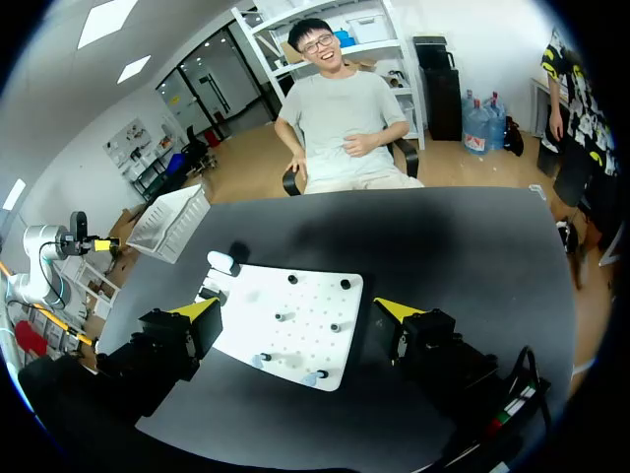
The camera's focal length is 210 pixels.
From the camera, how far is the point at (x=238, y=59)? Depth: 108.8 in.
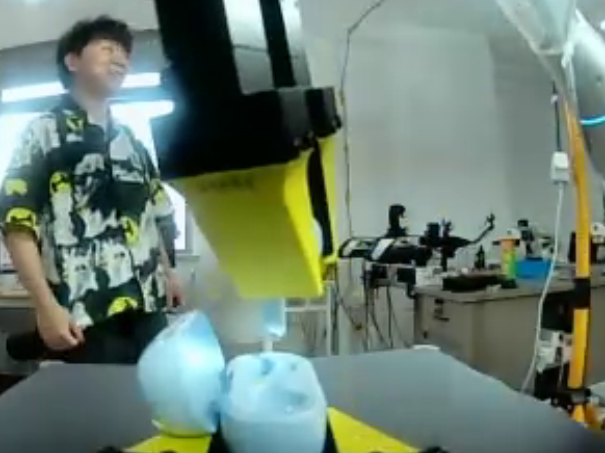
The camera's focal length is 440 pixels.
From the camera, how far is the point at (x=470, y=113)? Depth: 116.7 in.
